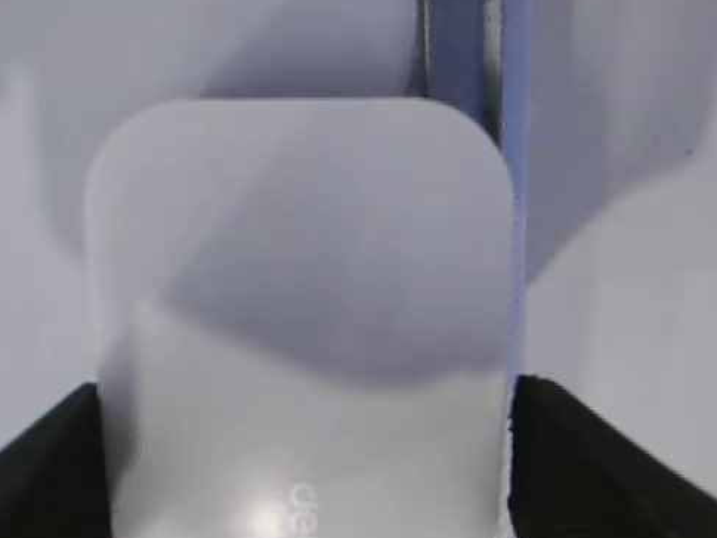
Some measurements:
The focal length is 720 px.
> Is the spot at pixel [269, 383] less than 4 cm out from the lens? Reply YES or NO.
NO
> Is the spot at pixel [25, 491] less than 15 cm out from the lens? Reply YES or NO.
YES
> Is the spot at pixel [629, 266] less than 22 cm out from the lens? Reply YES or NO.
YES
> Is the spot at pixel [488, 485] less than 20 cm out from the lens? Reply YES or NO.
YES
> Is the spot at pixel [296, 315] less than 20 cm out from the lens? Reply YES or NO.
YES
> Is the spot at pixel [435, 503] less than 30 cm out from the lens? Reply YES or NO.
YES
